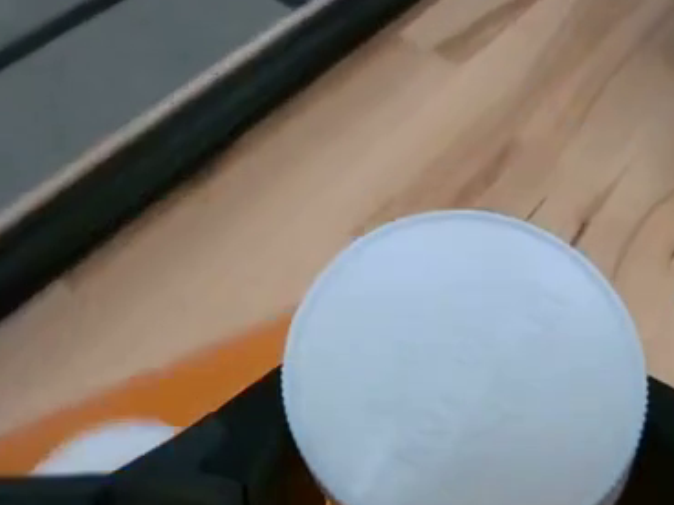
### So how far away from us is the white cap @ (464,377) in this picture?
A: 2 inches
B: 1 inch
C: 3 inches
C

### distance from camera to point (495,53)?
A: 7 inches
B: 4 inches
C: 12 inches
C

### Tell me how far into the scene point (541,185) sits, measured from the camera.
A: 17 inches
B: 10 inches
B

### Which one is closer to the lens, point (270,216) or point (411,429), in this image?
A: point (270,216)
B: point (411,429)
B

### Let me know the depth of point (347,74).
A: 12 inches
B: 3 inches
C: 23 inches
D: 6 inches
A

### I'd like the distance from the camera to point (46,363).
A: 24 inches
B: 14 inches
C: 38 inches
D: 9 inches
D

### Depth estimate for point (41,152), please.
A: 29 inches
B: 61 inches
B

